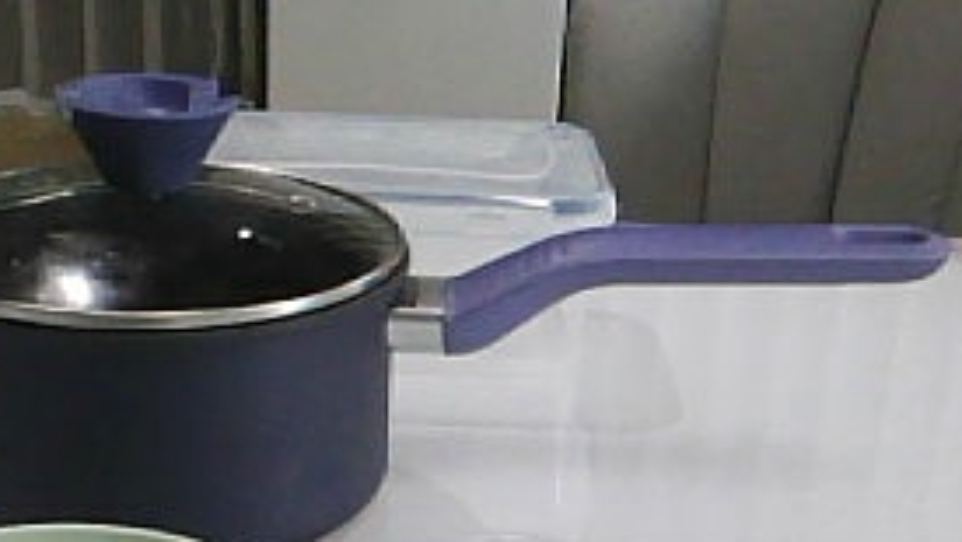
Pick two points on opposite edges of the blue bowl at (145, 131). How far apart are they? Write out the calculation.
Real size ~ 4.2 cm
Edge pixels: (146, 75), (146, 194)
Size in pixels = 194 - 75 = 119 px
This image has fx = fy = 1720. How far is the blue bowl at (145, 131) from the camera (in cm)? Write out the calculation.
Distance = focal length * real size / size in pixels = 1720 * 4.2 / 119 = 60.7 cm
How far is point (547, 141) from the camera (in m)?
0.788
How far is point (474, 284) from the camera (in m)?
0.596
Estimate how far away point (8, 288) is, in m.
0.578
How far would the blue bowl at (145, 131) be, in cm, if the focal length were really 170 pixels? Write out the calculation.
Distance = focal length * real size / size in pixels = 170 * 4.2 / 119 = 6.0 cm
